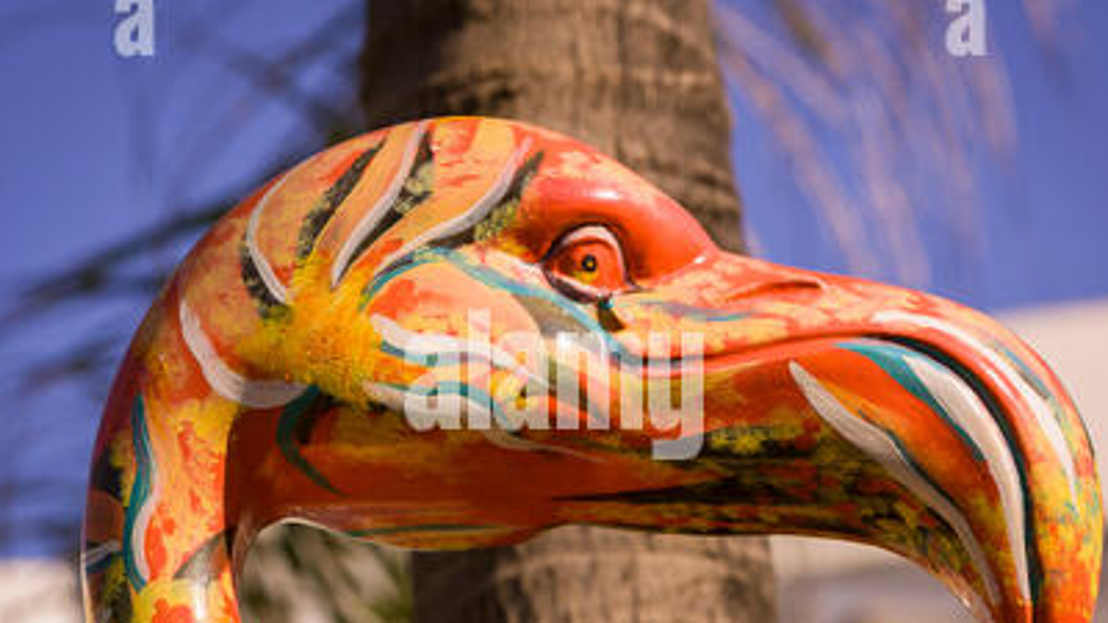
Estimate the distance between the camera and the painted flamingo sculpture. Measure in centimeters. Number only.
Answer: 144
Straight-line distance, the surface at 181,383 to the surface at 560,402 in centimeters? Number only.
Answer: 23
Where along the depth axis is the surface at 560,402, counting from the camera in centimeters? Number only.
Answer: 144
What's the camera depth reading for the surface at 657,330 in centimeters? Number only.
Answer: 146
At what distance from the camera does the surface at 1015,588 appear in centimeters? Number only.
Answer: 136
